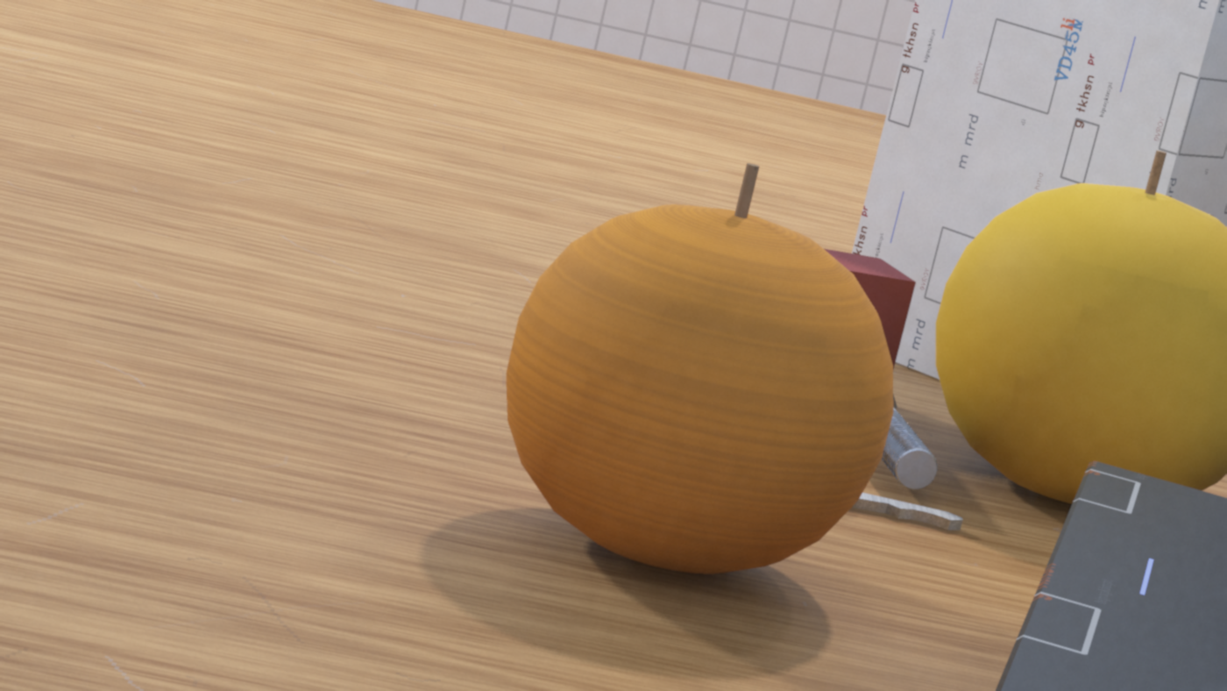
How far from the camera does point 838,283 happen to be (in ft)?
1.71

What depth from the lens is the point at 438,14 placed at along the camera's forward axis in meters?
1.33

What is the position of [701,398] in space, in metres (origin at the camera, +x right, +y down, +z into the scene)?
(0.016, 0.010, 0.502)

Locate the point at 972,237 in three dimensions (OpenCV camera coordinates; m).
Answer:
(0.097, -0.029, 0.760)

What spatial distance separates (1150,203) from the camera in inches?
25.45

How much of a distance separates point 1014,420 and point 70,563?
25.2cm

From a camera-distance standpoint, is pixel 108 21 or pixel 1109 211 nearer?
pixel 1109 211

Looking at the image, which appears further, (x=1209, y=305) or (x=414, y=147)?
(x=414, y=147)

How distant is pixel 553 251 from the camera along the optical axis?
825 millimetres

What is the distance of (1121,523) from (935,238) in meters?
0.30

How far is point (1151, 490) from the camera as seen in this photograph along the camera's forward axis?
507 millimetres

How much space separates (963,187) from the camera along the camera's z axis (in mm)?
761

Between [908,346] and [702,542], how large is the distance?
0.27 metres

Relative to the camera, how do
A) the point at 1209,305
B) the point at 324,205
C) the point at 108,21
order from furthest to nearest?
1. the point at 108,21
2. the point at 324,205
3. the point at 1209,305

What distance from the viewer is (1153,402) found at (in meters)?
0.62

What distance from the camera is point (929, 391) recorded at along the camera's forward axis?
753 mm

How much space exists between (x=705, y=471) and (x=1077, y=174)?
0.867 feet

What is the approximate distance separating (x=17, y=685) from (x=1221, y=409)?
0.32 meters

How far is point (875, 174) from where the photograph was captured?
780 millimetres

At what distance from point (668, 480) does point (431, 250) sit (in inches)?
11.40

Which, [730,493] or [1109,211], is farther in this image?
[1109,211]

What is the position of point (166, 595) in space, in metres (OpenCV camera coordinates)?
(-0.074, 0.041, 0.460)

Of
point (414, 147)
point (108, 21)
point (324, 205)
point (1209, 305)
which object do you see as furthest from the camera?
point (108, 21)
